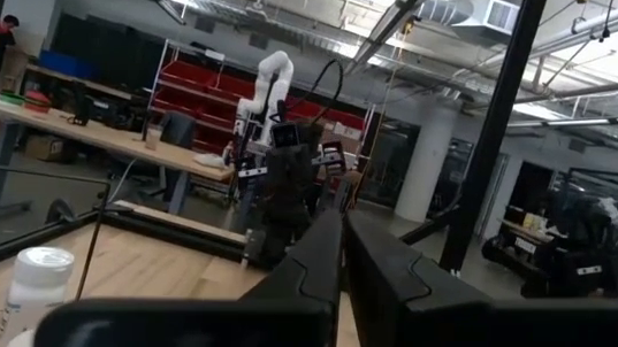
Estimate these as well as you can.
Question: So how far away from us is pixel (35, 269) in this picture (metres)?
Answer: 0.29

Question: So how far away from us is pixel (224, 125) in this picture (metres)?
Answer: 4.77

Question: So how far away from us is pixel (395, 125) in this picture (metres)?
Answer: 4.68

